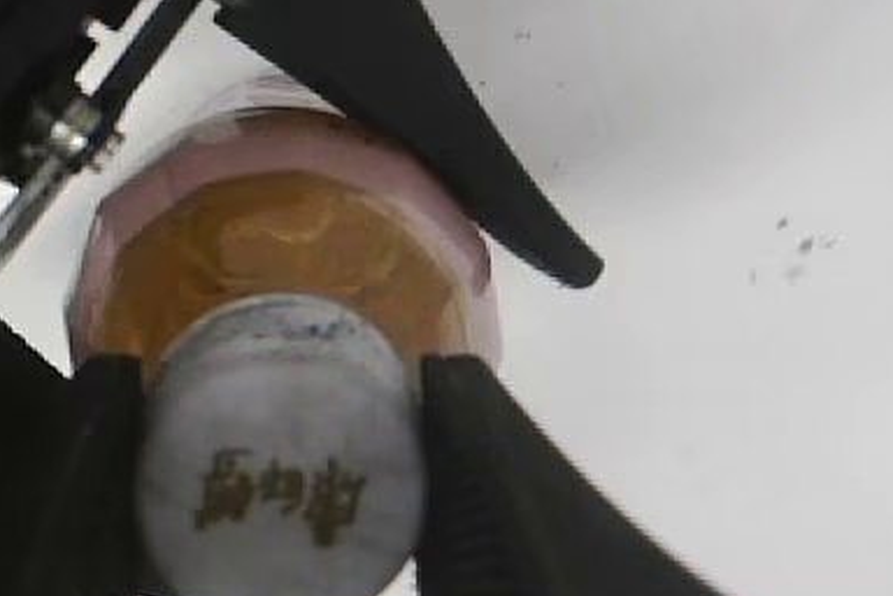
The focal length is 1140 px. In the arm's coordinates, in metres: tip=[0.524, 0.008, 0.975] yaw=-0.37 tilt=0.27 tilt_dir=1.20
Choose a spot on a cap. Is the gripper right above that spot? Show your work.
Cap: at (275, 490)
Where the gripper would land: (285, 445)
Error right in the picture ≈ -0.002 m
Error up in the picture ≈ 0.002 m
Picture right, in the arm's axes = (cos(yaw), sin(yaw)) = (cos(-0.37), sin(-0.37)) = (0.932, -0.362)
Picture up, in the arm's axes = (-sin(yaw), cos(yaw)) = (0.362, 0.932)
Move = error right × picture right + error up × picture up = -0.002 × (0.932, -0.362) + 0.002 × (0.362, 0.932) = (-0.001, 0.003) m
Goal = tip + move = (0.524, 0.008) + (-0.001, 0.003) = (0.523, 0.011) m
Distance to move = √((-0.001)² + 0.003²) = 0.003 m
Lined up (within 0.02 m)? 0.003 < 0.02, so yes
